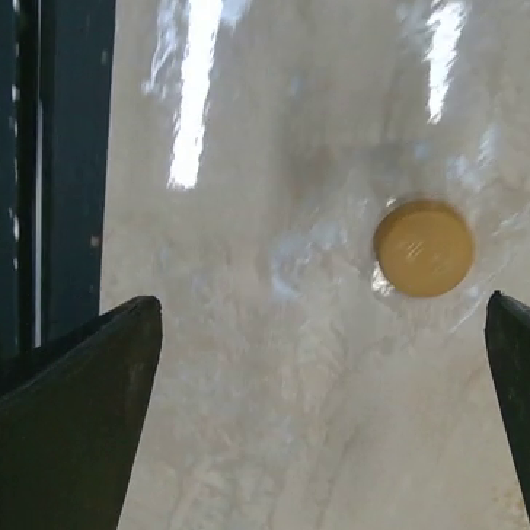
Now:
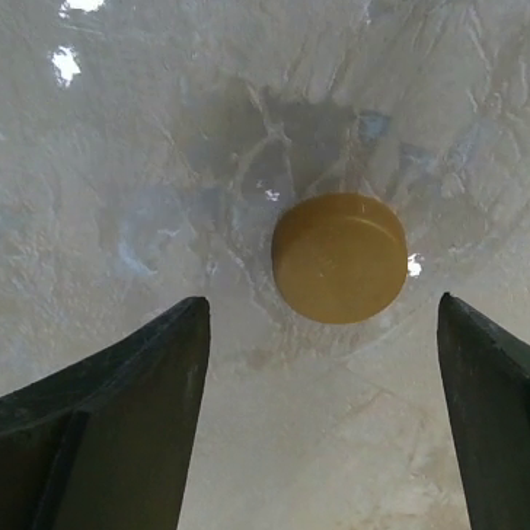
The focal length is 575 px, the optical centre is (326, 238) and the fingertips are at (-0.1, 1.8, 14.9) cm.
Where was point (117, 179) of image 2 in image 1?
[262, 232]
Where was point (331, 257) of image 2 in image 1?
[416, 246]
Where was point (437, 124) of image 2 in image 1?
[462, 135]
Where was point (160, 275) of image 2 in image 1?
[304, 295]
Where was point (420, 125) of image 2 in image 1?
[450, 140]
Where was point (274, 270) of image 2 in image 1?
[381, 270]
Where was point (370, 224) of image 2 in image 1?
[436, 217]
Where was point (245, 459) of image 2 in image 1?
[400, 439]
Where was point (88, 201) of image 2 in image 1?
[247, 252]
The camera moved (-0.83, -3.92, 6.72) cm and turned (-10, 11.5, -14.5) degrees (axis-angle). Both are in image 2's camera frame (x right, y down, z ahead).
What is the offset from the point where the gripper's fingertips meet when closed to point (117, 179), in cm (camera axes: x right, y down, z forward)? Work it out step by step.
Match in image 1: (262, 232)
Lens distortion: small
Without the rotation = (262, 232) rotated by (10, -11.5, 14.5) degrees = (156, 96)
Shift in y = 96 - 179 = -83 px
Pixels from centre = 96 - 238 = -142 px
Depth = (focal length * move down - pixels from centre * move ahead) / shift = (575 * (-3.92) - (-142) * 6.72) / (-83) = (-2254 - (-954.24)) / (-83) = -1299.76 / (-83) = 15.7 cm
Right of the camera = (x - centre x) * depth / focal length = (117 - 326) * 15.7 / 575 = -5.7 cm
Down from the camera = (y - centre y) * depth / focal length = (179 - 238) * 15.7 / 575 = -1.6 cm
Offset = (right, down, depth) - fingertips = (-5.7, -1.6, 15.7) - (-0.1, 1.8, 14.9) = (-5.6, -3.4, 0.8) cm
If I closed now, would that point be between the fingertips? no
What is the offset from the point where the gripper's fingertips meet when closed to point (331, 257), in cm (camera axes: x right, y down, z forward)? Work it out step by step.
Match in image 1: (416, 246)
Lens distortion: small
Without the rotation = (416, 246) rotated by (10, -11.5, 14.5) degrees = (309, 154)
Shift in y = 154 - 257 = -103 px
Pixels from centre = 154 - 238 = -84 px
Depth = (focal length * move down - pixels from centre * move ahead) / shift = (575 * (-3.92) - (-84) * 6.72) / (-103) = (-2254 - (-564.48)) / (-103) = -1689.52 / (-103) = 16.4 cm
Right of the camera = (x - centre x) * depth / focal length = (331 - 326) * 16.4 / 575 = 0.1 cm
Down from the camera = (y - centre y) * depth / focal length = (257 - 238) * 16.4 / 575 = 0.5 cm
Offset = (right, down, depth) - fingertips = (0.1, 0.5, 16.4) - (-0.1, 1.8, 14.9) = (0.2, -1.3, 1.5) cm
If I closed now, would that point be between the fingertips? no
